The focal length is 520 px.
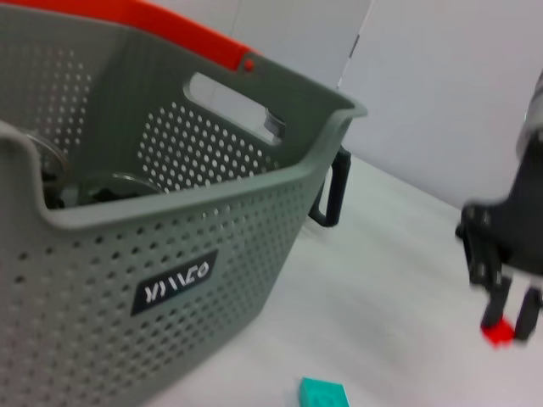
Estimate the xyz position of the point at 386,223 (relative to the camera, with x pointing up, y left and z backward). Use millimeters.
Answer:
(-23, -169, -730)

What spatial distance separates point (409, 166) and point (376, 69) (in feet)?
0.625

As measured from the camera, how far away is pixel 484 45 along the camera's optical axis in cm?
86.6

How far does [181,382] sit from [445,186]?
2.394 feet

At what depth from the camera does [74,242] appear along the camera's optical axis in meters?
0.191

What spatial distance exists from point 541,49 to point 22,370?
878 mm

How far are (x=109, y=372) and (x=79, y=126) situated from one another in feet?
0.925

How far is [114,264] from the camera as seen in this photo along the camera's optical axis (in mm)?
217

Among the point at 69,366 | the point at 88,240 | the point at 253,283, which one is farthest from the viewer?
the point at 253,283

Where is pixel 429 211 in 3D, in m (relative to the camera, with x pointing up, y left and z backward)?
(-0.007, -0.266, -0.845)

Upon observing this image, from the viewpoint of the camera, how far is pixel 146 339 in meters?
0.269

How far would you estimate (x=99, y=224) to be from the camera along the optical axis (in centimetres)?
19.1

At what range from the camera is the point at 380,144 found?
98.3 cm

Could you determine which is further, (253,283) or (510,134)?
(510,134)

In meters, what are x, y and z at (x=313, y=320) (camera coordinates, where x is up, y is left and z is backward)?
(-0.100, -0.041, -0.455)

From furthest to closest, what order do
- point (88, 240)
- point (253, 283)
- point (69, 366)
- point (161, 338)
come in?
1. point (253, 283)
2. point (161, 338)
3. point (69, 366)
4. point (88, 240)

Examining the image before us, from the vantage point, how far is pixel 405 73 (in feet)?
3.064

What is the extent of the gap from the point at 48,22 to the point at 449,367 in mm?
442

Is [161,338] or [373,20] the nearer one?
[161,338]

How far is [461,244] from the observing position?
0.754m

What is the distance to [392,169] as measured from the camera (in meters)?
0.982

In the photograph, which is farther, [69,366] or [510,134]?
[510,134]

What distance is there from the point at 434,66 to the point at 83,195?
2.280ft
